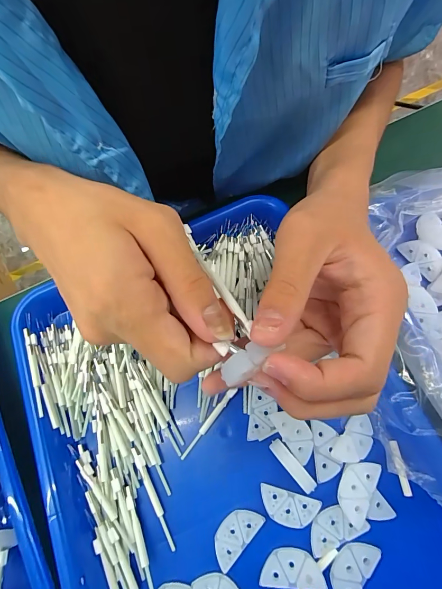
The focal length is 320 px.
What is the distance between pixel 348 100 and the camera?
210mm

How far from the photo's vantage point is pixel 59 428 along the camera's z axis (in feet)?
0.77

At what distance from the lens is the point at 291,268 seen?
5.76 inches

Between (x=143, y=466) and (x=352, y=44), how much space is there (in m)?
0.30

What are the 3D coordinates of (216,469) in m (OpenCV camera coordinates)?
(-0.003, 0.126, 0.232)

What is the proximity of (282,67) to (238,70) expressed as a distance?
4.1 cm

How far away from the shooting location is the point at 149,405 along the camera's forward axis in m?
0.24

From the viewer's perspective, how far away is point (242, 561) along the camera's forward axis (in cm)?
20.7

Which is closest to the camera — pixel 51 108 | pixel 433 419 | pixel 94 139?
pixel 51 108

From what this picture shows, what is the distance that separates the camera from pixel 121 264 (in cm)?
13.9

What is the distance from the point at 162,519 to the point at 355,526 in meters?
0.13

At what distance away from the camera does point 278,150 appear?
0.793 ft

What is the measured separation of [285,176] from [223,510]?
26.1 centimetres

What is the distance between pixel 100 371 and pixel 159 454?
0.249 ft

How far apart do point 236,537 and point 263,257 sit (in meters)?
0.20

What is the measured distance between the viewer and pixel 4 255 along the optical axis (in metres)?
1.12

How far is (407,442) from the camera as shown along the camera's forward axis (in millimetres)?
218

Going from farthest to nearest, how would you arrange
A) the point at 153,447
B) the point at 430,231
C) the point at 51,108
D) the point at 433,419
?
the point at 430,231
the point at 153,447
the point at 433,419
the point at 51,108

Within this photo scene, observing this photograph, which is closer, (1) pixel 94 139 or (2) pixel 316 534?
(1) pixel 94 139

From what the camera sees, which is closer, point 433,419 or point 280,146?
point 433,419

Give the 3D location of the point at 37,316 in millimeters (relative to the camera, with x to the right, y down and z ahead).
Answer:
(-153, 18, 269)

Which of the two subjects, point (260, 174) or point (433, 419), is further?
point (260, 174)

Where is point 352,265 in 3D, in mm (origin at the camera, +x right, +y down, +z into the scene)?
(63, -14, 155)
